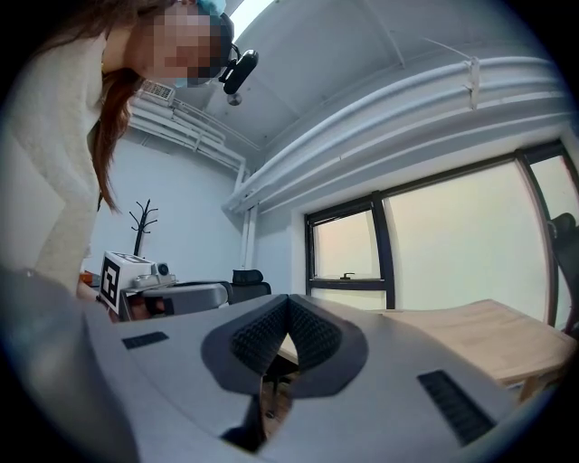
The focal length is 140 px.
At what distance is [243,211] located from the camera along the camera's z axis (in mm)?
2177

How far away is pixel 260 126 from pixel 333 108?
1.24 metres

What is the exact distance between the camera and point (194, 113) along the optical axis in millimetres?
1429

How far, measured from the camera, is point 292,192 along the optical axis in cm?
174.2

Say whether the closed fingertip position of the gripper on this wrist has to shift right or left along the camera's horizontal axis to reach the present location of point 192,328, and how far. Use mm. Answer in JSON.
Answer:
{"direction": "left", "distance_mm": 41}

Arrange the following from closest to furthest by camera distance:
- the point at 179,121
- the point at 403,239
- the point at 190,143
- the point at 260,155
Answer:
the point at 403,239, the point at 179,121, the point at 190,143, the point at 260,155

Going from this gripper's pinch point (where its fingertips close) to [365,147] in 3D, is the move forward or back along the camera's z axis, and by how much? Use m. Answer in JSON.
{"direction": "forward", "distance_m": 0.898}

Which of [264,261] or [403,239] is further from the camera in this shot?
[264,261]

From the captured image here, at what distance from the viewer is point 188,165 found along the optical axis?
1785mm

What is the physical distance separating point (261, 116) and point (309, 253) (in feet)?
7.41

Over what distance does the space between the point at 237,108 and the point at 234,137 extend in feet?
1.58

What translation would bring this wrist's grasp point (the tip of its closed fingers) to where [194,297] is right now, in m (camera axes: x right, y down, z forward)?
(-0.099, 0.027, 0.017)

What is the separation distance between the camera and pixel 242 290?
1.23 m

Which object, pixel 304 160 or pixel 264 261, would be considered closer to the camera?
pixel 304 160

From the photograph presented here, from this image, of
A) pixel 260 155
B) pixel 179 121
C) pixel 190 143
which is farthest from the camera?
pixel 260 155

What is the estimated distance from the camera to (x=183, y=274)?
151.6cm

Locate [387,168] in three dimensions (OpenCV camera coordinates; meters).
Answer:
(0.833, -0.494, 0.958)

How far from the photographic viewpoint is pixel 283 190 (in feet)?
5.59

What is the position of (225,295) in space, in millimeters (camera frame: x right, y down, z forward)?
(-78, 84, 148)

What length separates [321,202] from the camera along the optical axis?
1506mm

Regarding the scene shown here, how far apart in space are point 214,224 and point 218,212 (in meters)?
0.23

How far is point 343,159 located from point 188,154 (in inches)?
91.86

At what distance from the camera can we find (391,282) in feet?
3.16

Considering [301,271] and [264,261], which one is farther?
[264,261]

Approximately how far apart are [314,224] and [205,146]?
201.5cm

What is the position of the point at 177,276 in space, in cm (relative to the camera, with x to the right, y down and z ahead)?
(-148.4, 65.9, 145.7)

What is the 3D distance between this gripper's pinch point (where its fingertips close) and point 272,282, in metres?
1.70
